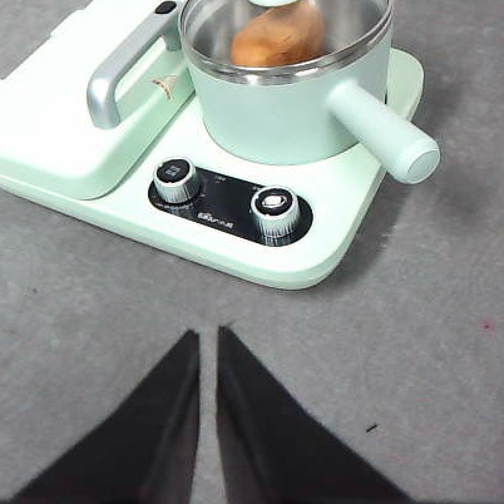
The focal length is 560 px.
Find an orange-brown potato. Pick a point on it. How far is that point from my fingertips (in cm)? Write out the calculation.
Where the fingertips would meet: pixel (210, 348), depth: about 12.3 cm
Orange-brown potato: pixel (286, 35), depth: about 41.0 cm
Forward = object depth - fingertip depth = 41.0 - 12.3 = 28.7 cm
Right of the fingertips: about 5.7 cm
Down from the fingertips: about -15.8 cm
Straight-line distance = sqrt(forward^2 + right^2 + down^2) = sqrt(28.7^2 + 5.7^2 + (-15.8)^2) = 33.3 cm
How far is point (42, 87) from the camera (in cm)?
51.8
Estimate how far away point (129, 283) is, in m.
0.466
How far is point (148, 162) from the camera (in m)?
0.471
